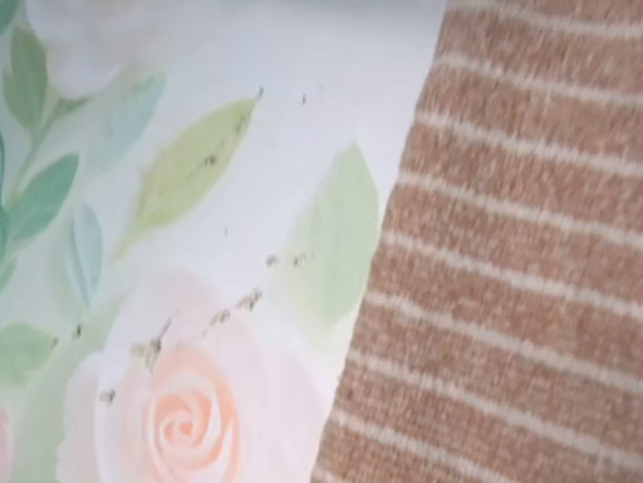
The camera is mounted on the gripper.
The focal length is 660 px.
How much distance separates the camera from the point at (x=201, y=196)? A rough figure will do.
218 millimeters.
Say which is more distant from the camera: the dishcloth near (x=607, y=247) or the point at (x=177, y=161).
The point at (x=177, y=161).
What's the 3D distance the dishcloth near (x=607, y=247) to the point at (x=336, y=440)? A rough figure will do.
82 millimeters.
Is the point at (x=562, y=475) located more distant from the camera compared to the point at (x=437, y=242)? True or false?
False.
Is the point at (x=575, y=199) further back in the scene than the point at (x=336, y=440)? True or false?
False.
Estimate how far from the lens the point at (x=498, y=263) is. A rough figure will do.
151 millimeters.
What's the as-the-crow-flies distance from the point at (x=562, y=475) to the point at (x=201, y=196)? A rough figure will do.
136 millimeters.
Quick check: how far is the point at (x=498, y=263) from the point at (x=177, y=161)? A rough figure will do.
119 millimeters.
